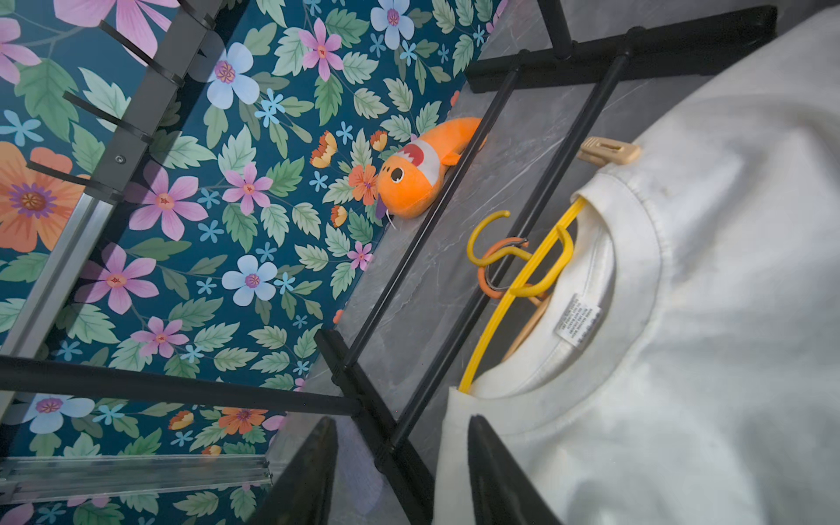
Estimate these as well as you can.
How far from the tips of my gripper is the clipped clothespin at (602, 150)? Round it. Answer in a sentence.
It measures 25 centimeters.
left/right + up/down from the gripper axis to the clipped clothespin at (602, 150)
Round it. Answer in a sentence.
Shift 16 centimeters to the right and 6 centimeters up.
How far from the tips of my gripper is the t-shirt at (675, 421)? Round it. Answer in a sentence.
It measures 13 centimeters.
